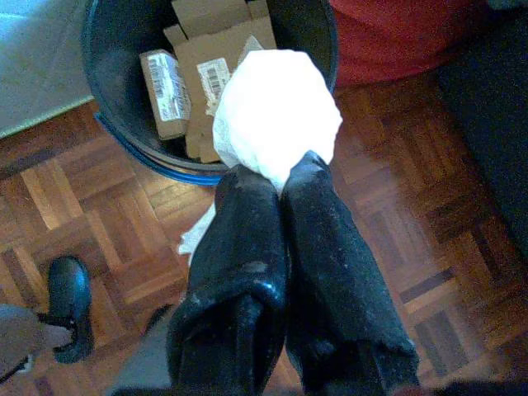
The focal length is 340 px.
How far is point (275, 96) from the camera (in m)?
0.084
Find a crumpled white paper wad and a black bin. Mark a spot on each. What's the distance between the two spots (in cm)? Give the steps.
Crumpled white paper wad: at (276, 115), depth ~ 8.1 cm
Black bin: at (124, 140), depth ~ 42.5 cm
Gap across the image ~ 18.7 cm
Depth gap = 42.5 - 8.1 = 34.4 cm
Total distance = sqrt(gap across the image**2 + depth gap**2) = sqrt(18.7**2 + 34.4**2) = 39.2 cm
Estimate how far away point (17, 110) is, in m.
0.599
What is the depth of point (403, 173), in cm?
72.7
